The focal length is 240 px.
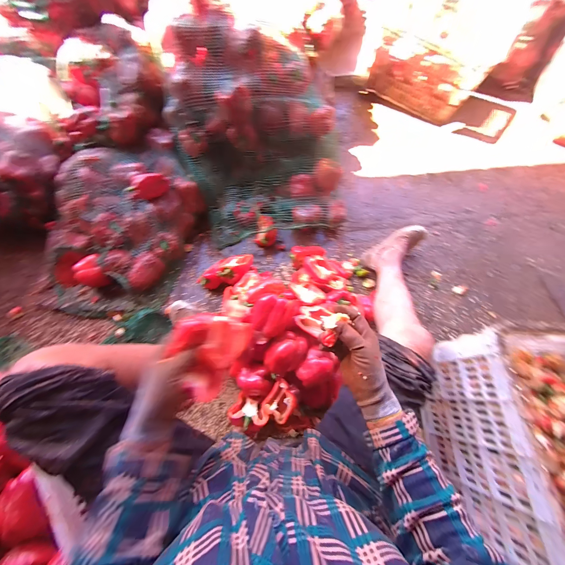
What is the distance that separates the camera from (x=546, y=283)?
0.843 meters

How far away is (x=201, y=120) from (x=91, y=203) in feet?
1.462

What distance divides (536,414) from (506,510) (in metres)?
0.233

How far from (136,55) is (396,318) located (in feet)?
3.630

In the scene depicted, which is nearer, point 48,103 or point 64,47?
point 64,47

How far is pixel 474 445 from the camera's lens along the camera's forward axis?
0.509 meters

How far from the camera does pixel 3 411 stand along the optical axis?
313 mm

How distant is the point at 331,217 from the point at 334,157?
0.235 metres

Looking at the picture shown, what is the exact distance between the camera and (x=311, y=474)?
370 mm

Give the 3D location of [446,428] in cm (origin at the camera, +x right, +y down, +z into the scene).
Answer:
(39.1, 34.7, 58.1)

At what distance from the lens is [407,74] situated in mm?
1134

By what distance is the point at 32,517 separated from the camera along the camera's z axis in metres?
0.407

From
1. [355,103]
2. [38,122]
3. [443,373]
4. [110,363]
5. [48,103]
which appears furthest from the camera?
[355,103]

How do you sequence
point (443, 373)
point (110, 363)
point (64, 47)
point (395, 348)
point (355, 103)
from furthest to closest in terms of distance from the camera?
1. point (355, 103)
2. point (64, 47)
3. point (443, 373)
4. point (395, 348)
5. point (110, 363)

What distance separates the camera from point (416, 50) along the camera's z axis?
1054mm

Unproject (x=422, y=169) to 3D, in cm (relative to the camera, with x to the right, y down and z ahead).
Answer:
(63.0, -50.7, 109.6)

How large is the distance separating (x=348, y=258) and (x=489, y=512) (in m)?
0.698

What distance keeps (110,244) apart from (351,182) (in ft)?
3.144

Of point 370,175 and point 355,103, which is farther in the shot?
point 355,103

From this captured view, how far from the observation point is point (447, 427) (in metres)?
0.579

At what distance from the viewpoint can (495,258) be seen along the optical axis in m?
0.953

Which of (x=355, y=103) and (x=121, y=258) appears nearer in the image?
(x=121, y=258)

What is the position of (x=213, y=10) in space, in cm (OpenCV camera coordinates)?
(-20.0, -78.7, 70.7)
